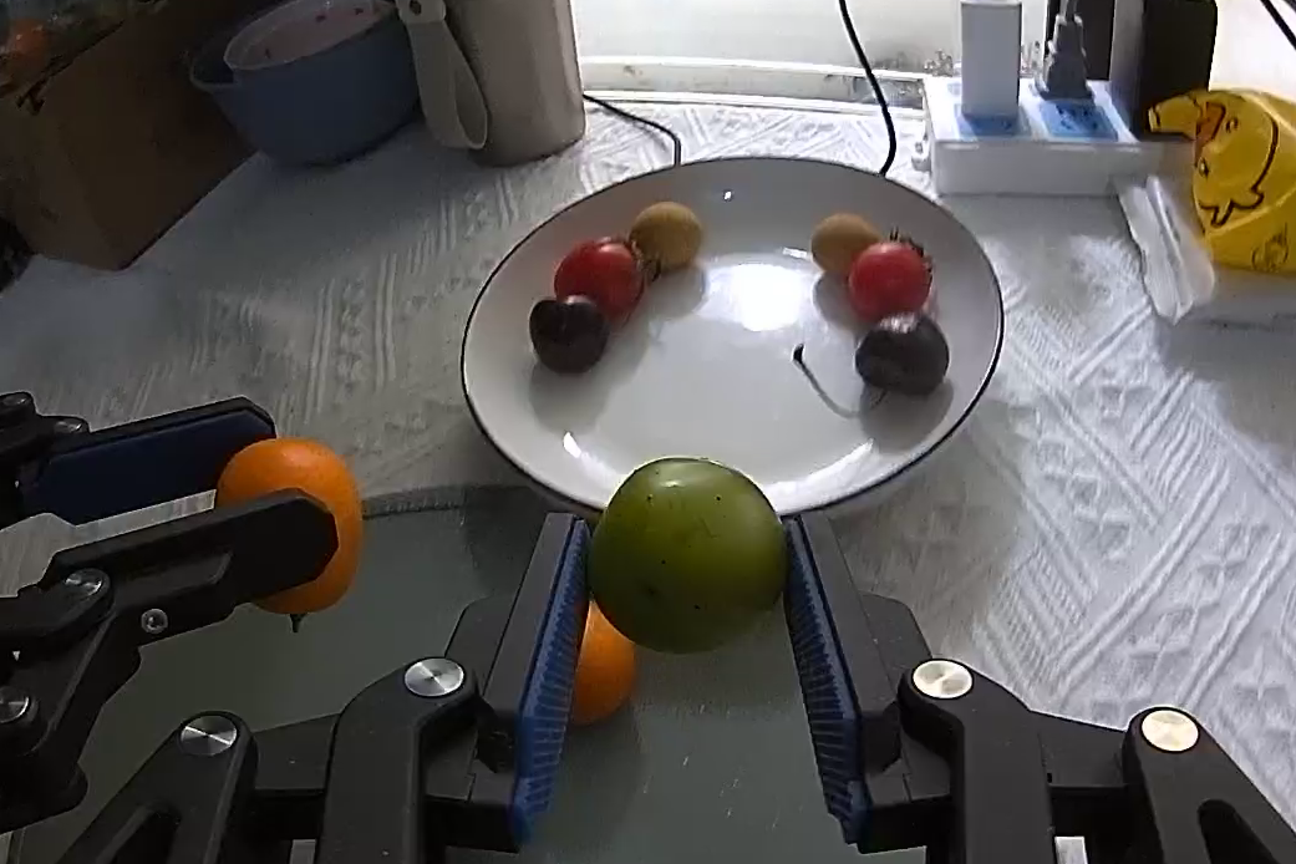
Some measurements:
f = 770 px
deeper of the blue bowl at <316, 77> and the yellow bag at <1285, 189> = the blue bowl
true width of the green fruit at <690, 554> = 3 cm
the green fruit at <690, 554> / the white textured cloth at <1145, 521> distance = 16 cm
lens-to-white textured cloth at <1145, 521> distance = 19 cm
